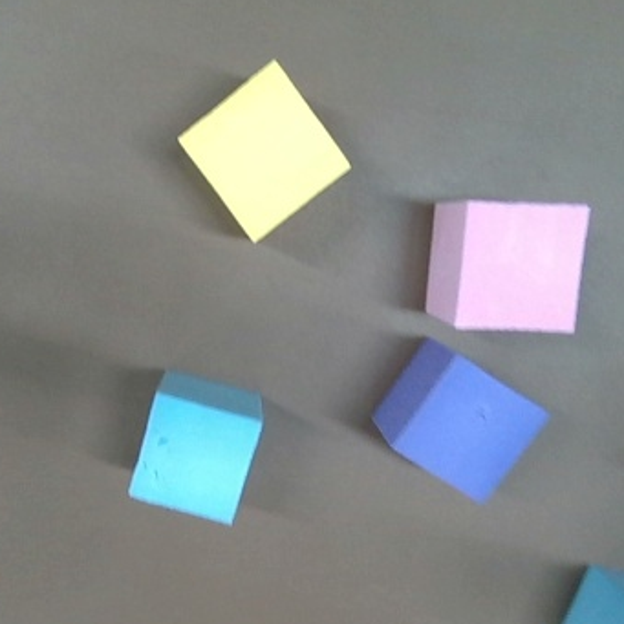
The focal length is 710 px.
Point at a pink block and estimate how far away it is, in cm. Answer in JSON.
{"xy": [505, 258], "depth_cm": 35.1}
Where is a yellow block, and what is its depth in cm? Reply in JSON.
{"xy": [262, 149], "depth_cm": 34.2}
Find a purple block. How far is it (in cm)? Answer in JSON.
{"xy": [449, 416], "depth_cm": 37.0}
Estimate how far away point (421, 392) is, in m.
0.379
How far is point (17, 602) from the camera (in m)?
0.469
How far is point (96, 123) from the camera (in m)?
0.398
